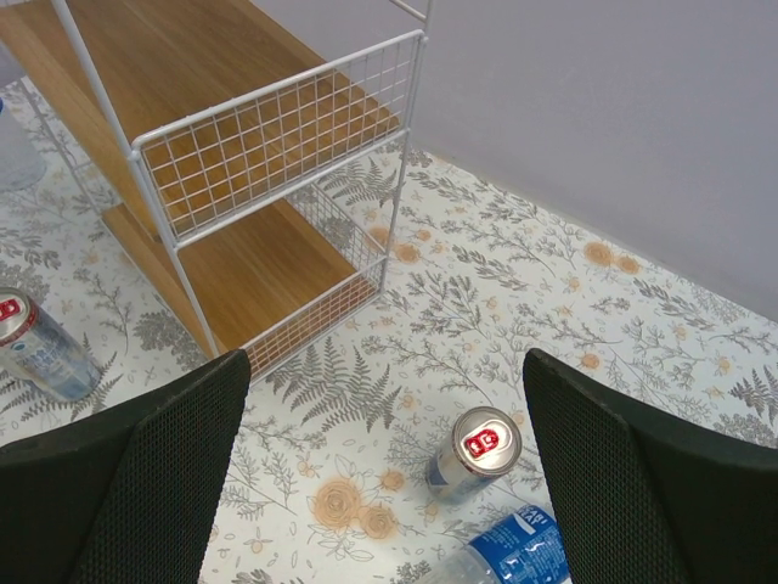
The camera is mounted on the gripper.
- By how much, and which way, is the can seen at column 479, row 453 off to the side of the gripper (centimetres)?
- 6.6 centimetres right.
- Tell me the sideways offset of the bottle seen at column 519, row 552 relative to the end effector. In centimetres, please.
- 10.5 centimetres right.
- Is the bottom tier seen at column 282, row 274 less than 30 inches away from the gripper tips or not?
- Yes.
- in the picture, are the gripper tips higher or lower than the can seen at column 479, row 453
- Higher.
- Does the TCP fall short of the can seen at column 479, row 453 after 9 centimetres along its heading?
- No.
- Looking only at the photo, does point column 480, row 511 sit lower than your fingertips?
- Yes.
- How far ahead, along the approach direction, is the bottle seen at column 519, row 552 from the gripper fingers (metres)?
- About 0.006 metres.
